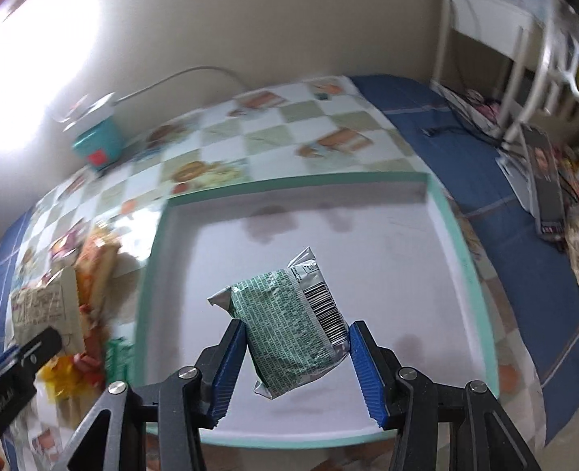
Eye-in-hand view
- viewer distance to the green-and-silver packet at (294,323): 112 millimetres
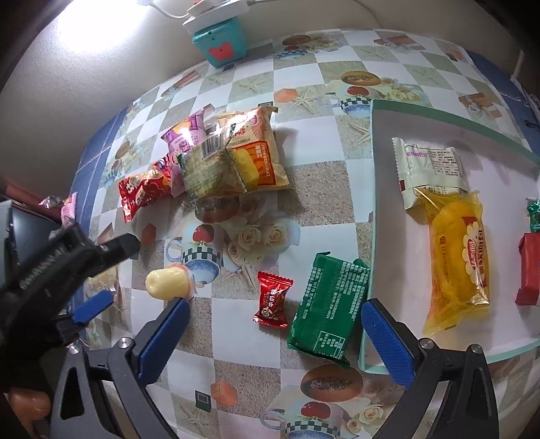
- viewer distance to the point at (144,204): 219 millimetres
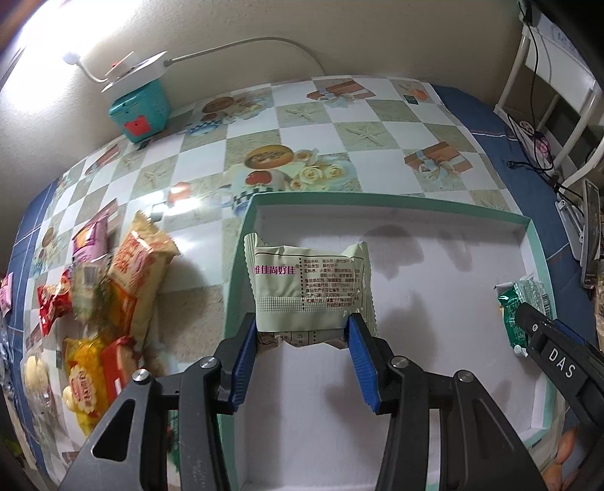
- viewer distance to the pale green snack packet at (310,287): 113 millimetres
